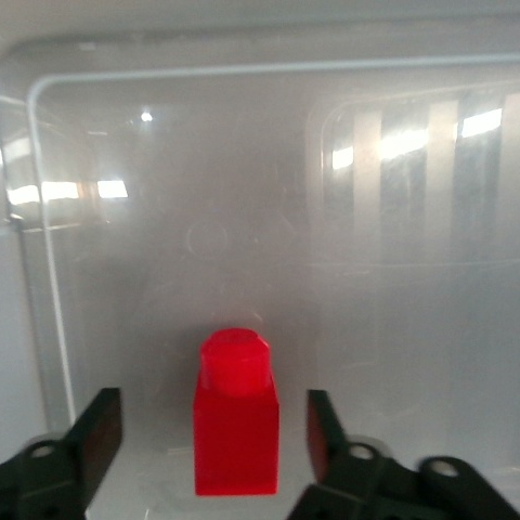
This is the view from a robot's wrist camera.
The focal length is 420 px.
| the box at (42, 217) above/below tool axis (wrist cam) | up by 8.1 centimeters |
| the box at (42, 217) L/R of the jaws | left |
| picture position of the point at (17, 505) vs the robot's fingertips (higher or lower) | lower |
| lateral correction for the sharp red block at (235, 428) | right by 0.9 centimeters |
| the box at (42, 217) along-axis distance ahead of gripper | 1.6 centimeters |
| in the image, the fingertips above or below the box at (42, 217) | below |
